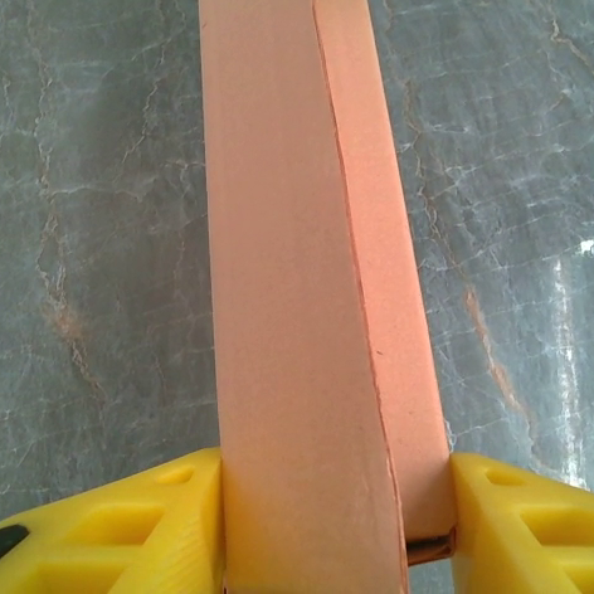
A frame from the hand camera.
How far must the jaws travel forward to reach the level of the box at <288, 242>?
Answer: Roughly 19 mm.
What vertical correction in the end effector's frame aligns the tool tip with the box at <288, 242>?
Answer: Up by 40 mm.
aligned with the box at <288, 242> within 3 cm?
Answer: no
